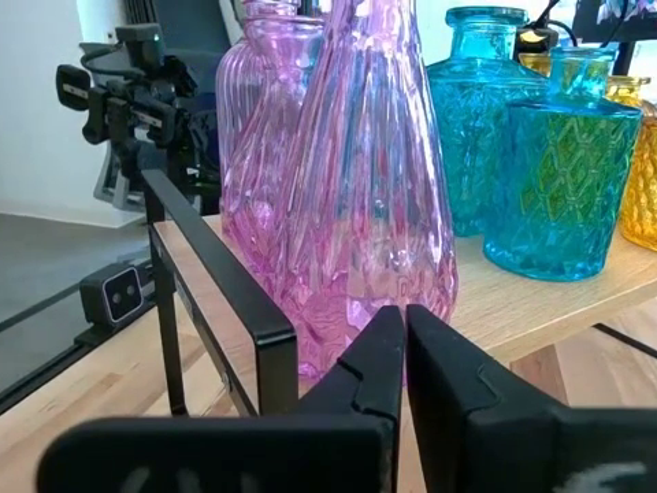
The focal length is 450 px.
> Let me know the length of the vase at column 570, row 136.
[A] 6.5 centimetres
[B] 3.8 centimetres
[C] 18.8 centimetres
[D] 11.1 centimetres
[D] 11.1 centimetres
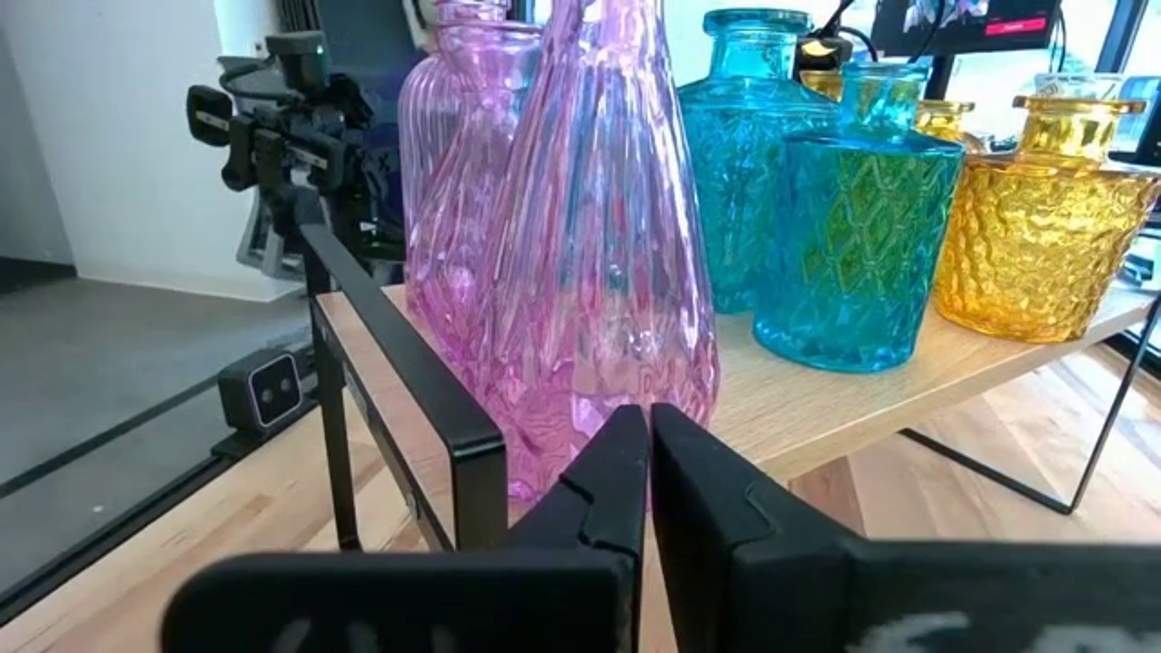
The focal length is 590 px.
> Let me know the length of the small teal vase at column 868, row 175.
[A] 19.5 centimetres
[B] 6.3 centimetres
[C] 34.3 centimetres
[D] 11.1 centimetres
[D] 11.1 centimetres
